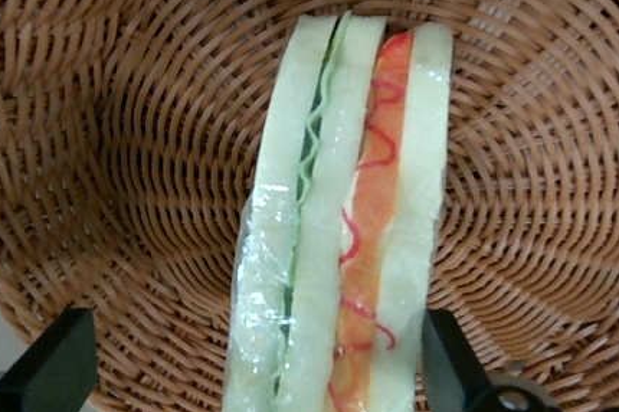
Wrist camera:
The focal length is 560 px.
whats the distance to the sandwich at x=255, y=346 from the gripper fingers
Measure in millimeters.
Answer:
18 millimeters
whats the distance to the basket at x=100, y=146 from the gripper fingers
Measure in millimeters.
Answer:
103 millimeters
